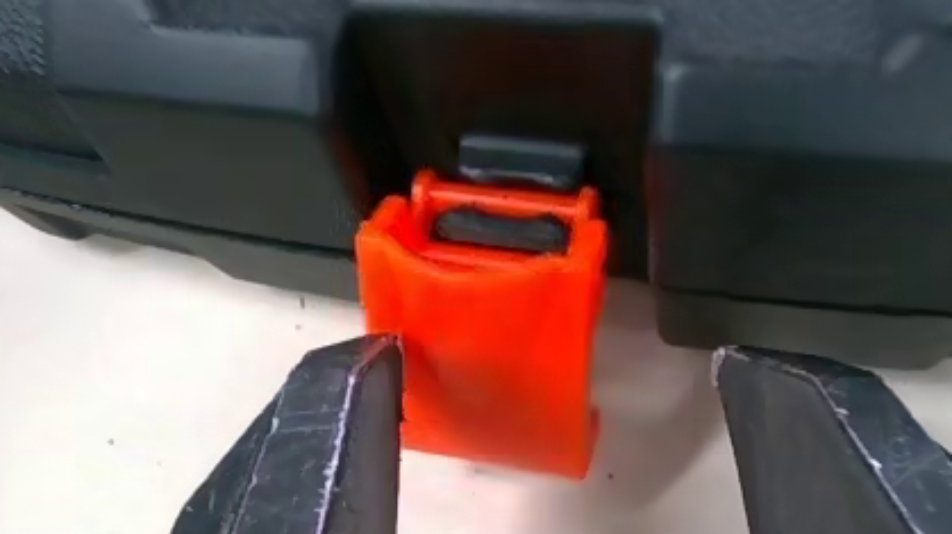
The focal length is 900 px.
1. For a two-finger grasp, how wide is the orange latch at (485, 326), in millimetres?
27 mm
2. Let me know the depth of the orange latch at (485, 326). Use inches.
4.0 in
